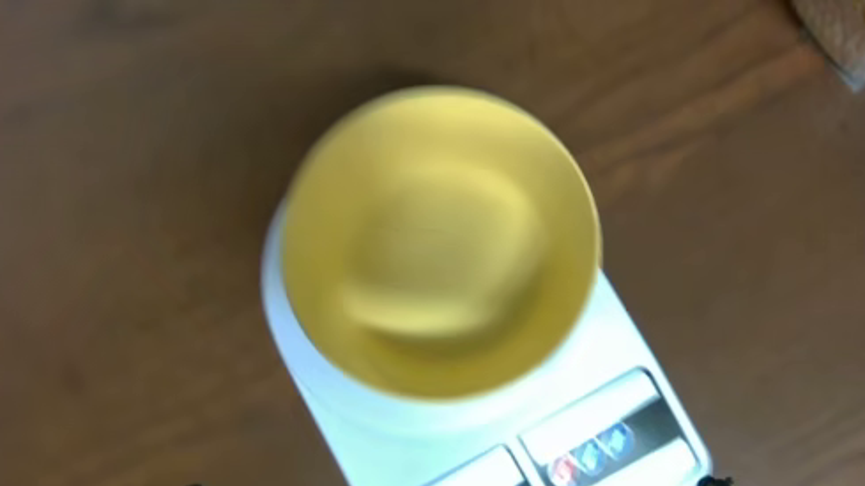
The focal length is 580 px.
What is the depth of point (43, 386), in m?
0.297
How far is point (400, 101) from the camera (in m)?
0.216
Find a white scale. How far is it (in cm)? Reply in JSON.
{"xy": [501, 479], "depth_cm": 26.3}
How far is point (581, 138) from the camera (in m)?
0.299
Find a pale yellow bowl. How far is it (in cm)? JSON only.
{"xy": [443, 235], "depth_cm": 25.0}
